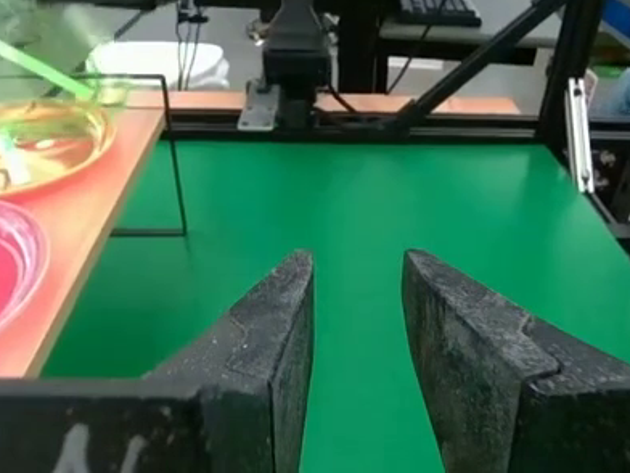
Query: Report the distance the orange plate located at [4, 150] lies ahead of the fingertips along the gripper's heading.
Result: 28.9cm
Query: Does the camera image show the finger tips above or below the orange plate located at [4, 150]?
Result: below
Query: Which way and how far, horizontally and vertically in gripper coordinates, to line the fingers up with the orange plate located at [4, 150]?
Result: left by 24.9cm, down by 5.3cm
